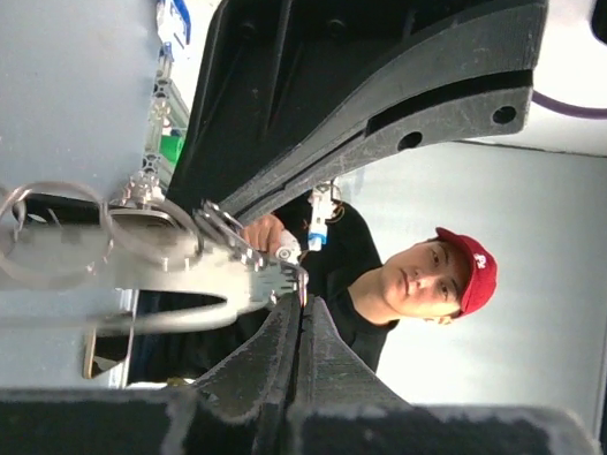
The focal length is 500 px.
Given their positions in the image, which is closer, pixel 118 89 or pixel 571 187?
pixel 118 89

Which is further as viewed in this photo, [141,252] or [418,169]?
[418,169]

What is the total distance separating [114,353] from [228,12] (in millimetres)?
634

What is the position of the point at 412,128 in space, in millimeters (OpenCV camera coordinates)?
(36, -32, 161)

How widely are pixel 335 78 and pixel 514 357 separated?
2877mm

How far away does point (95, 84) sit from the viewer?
0.574 metres

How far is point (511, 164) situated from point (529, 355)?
107.3 cm

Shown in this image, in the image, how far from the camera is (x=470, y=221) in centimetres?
275.4

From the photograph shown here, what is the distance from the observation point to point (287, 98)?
0.153 metres

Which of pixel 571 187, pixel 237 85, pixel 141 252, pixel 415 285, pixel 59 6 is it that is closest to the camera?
pixel 141 252

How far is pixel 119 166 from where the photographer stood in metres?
0.670

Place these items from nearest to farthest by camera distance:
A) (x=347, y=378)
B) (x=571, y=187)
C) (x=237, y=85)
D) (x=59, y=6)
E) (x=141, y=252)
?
1. (x=347, y=378)
2. (x=141, y=252)
3. (x=237, y=85)
4. (x=59, y=6)
5. (x=571, y=187)

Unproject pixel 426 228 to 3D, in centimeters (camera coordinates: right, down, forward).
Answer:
(69.2, 0.7, 276.0)

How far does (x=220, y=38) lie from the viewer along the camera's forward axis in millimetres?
160

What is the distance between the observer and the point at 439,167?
2.783 metres

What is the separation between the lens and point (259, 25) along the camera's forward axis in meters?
0.162

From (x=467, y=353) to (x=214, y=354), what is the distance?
2.004 metres

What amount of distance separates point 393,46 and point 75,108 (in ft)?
1.539

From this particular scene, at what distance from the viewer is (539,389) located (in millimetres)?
2647

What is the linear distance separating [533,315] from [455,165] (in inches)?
37.10

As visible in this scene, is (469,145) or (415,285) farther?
(469,145)

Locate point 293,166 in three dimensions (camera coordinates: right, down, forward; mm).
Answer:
(-3, -18, 145)

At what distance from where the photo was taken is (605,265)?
269.2cm
